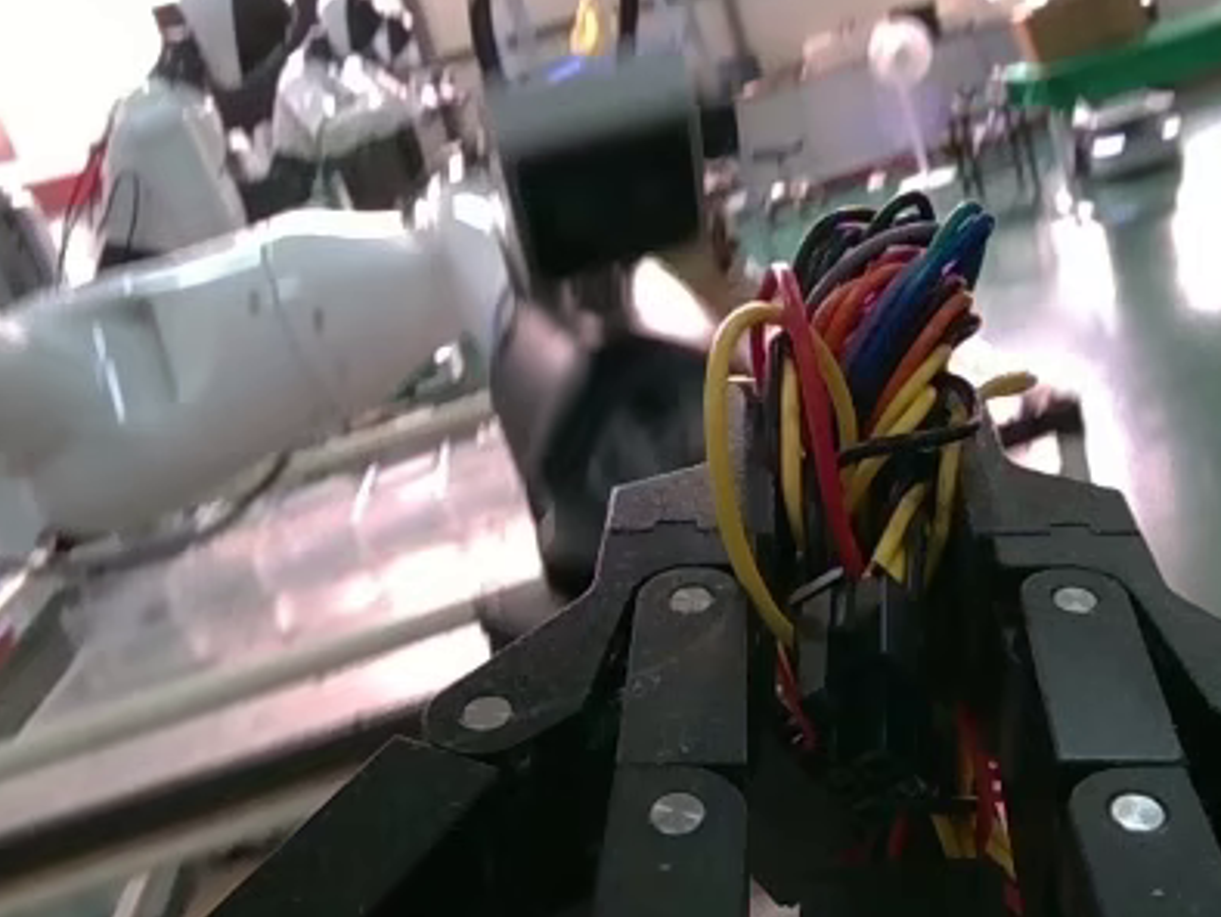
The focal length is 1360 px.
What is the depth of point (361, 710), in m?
1.115
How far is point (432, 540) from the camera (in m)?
1.373
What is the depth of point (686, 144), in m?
0.310
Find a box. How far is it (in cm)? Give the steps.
Pixel: (1086, 23)
Endpoints: (1017, 38), (1143, 2)
Span in pixels = sqrt((1143 - 1017)^2 + (38 - 2)^2) = 131 px
True span: about 54.9 cm
Distance = focal length * true span / span in pixels = 1360 * 54.9 / 131 = 570.0 cm
